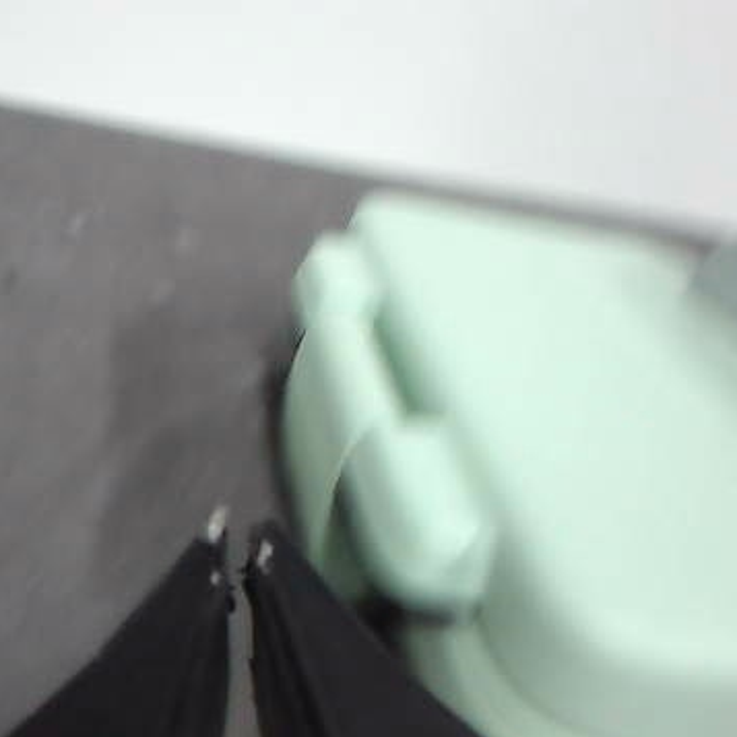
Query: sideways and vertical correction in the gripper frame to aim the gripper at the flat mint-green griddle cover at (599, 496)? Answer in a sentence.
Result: Go 9.4 cm to the right and 5.8 cm down.
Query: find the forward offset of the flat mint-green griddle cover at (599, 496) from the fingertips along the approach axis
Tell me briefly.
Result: Estimated 11.4 cm.
